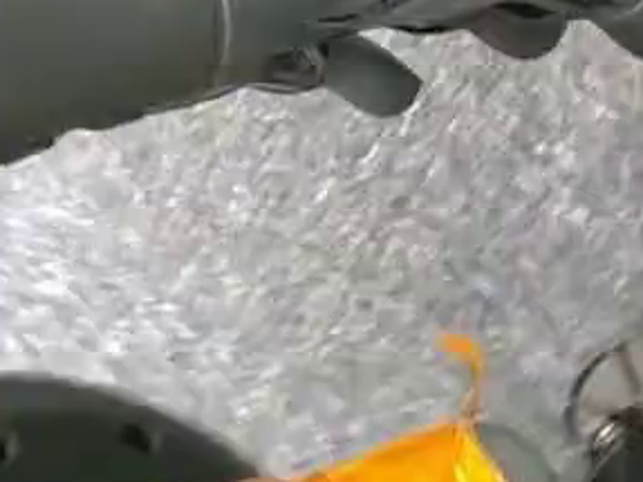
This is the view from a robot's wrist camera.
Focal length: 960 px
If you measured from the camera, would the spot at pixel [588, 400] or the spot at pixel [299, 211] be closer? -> the spot at pixel [588, 400]
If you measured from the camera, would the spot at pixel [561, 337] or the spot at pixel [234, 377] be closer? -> the spot at pixel [561, 337]
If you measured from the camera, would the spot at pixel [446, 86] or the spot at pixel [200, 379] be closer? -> the spot at pixel [446, 86]
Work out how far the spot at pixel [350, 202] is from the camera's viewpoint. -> about 92.1 centimeters
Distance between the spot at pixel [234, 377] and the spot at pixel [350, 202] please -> about 22.3 centimeters
